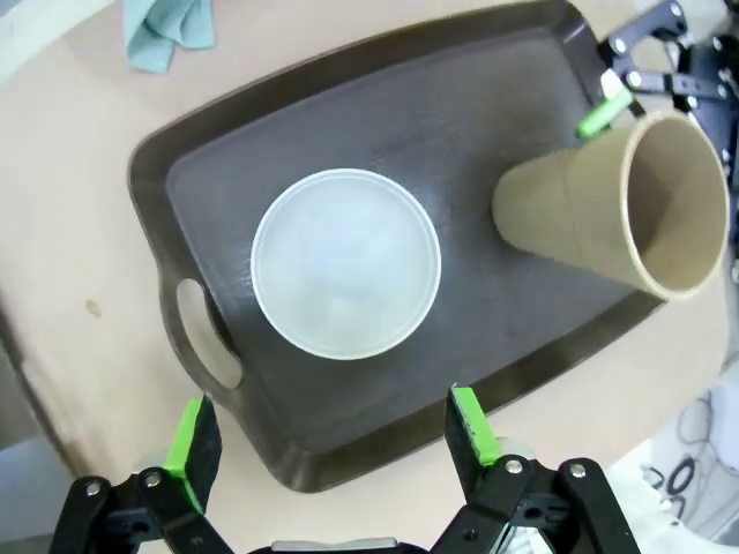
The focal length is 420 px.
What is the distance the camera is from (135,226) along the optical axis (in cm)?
28.2

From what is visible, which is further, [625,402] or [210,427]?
[625,402]

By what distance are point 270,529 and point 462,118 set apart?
37.8cm

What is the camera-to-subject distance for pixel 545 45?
0.967ft

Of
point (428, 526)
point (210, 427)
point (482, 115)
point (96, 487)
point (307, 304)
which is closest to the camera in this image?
point (96, 487)

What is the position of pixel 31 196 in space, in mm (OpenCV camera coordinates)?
(-273, -74, 267)

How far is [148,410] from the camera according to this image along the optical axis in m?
0.300

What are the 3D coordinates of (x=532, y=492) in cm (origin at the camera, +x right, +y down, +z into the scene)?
(4.3, 5.2, 9.1)

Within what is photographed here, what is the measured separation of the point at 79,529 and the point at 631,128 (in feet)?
0.780

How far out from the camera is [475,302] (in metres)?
0.312

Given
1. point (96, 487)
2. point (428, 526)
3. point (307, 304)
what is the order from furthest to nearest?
point (428, 526) → point (307, 304) → point (96, 487)

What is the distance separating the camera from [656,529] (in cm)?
36.2

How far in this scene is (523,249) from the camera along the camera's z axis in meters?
0.286

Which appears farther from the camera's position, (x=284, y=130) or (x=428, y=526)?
(x=428, y=526)

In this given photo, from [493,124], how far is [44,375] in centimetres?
42.8

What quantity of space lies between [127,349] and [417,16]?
0.349 m

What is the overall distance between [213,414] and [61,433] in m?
0.286

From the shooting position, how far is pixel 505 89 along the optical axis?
294mm

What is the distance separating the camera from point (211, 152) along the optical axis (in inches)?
11.04

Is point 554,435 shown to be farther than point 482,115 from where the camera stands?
Yes

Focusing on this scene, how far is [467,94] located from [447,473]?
314 mm

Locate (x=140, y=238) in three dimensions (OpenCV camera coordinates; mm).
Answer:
(-165, -36, 284)

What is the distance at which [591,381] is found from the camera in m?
0.342
